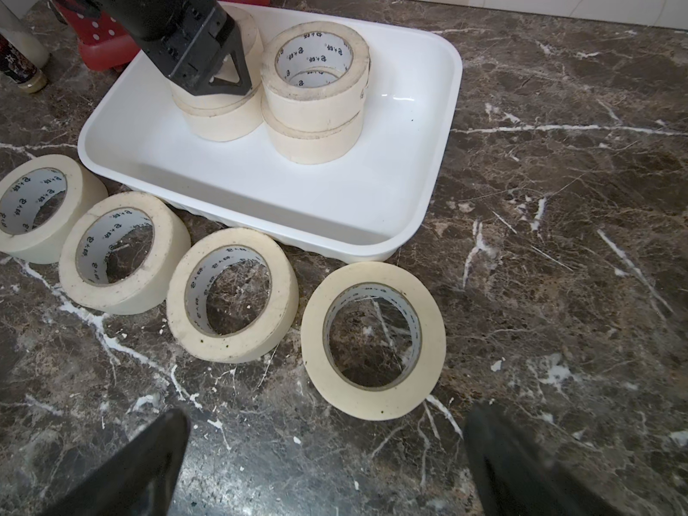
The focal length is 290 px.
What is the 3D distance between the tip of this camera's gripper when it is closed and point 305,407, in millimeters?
174

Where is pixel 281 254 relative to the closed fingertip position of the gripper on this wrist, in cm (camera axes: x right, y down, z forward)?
(-5.4, -5.3, 16.6)

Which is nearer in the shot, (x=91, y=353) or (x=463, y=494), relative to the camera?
(x=463, y=494)

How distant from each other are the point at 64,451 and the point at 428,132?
46.1cm

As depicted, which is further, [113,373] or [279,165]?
[279,165]

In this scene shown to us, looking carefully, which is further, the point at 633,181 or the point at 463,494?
the point at 633,181

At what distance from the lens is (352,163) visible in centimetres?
33.5

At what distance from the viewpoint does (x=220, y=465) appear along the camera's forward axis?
0.782 ft

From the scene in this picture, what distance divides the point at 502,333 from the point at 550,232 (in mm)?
112

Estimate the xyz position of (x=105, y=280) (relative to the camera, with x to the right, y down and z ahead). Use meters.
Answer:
(-0.255, 0.022, 0.295)

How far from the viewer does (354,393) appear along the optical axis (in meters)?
0.220

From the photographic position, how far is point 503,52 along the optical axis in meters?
0.390

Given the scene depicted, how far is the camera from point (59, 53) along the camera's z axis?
0.444 meters

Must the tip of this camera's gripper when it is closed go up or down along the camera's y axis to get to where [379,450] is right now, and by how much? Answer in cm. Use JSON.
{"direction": "down", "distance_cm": 9.6}

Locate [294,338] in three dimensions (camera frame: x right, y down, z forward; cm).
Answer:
(-4.7, 7.0, 27.2)

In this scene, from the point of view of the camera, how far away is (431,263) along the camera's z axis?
0.959 ft

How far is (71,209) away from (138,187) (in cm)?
11.0

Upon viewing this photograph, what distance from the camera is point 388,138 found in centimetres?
34.6

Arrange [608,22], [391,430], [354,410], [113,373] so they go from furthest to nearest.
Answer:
[608,22] → [113,373] → [391,430] → [354,410]

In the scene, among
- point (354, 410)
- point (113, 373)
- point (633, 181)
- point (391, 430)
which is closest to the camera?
point (354, 410)

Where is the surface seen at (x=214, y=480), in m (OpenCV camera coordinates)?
(-0.108, 0.172, 0.235)

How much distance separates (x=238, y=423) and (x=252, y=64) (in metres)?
0.340

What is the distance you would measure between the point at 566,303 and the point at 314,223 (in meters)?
0.248

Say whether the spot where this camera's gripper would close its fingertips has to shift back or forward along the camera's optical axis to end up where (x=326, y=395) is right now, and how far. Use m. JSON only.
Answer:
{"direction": "forward", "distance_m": 0.125}

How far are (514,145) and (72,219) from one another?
49.0 centimetres

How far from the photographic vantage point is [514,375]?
10.03 inches

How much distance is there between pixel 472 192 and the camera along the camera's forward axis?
12.54 inches
